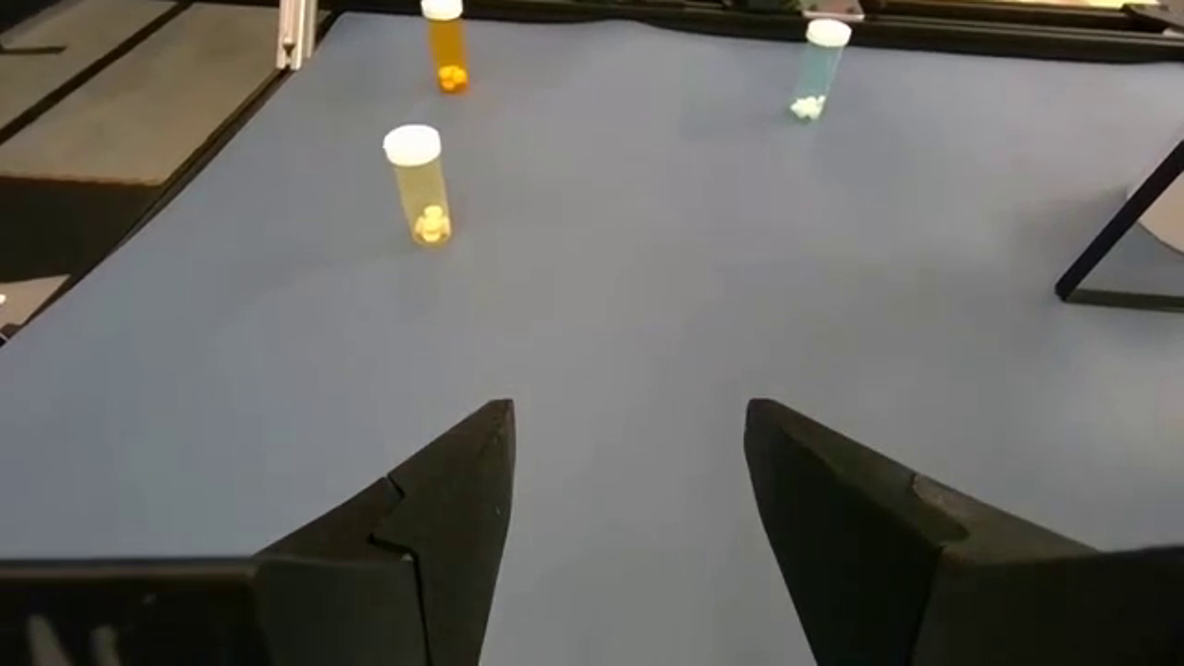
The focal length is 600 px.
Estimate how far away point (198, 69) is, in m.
1.91
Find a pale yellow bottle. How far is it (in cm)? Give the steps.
Position in the image: (413, 139)
Opposite edges: (407, 125), (437, 245)
Apparent size = √((437 − 407)² + (245 − 125)²) = 124 px
True size ≈ 6.4 cm
Depth = focal length × true size ÷ apparent size = 600 × 6.4 ÷ 124 = 31.0 cm
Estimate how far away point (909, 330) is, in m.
0.30
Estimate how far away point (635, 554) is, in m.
0.22
